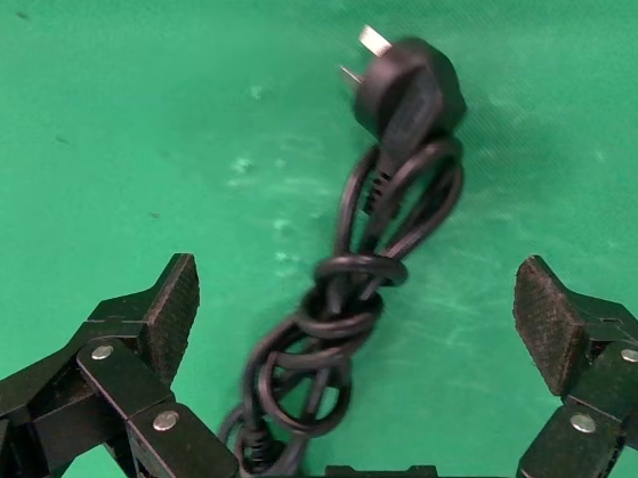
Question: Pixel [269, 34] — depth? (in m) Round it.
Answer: Seen from the camera, pixel [269, 34] lies at a depth of 0.20 m.

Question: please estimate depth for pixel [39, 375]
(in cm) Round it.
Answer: From the viewpoint of this photo, pixel [39, 375] is 10 cm away.

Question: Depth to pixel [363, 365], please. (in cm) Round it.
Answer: Measured from the camera, pixel [363, 365] is 24 cm away.

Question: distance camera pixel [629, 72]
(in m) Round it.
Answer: From the lens, pixel [629, 72] is about 0.19 m away.

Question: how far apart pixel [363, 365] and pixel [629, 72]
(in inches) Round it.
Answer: Pixel [363, 365] and pixel [629, 72] sit about 7 in from each other.

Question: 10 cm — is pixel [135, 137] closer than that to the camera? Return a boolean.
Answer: False

